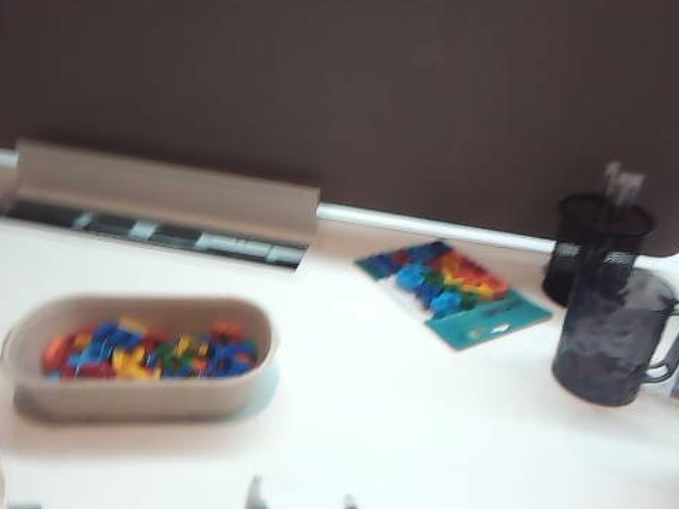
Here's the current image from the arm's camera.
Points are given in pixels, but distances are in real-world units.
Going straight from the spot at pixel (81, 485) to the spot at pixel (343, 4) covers 0.496 meters.
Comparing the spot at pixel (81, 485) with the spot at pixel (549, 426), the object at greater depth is the spot at pixel (549, 426).
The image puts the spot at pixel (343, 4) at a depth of 0.659 meters.
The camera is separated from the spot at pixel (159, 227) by 0.737 meters.
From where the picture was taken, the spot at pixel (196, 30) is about 0.703 meters away.
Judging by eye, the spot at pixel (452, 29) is 0.647 meters from the camera.
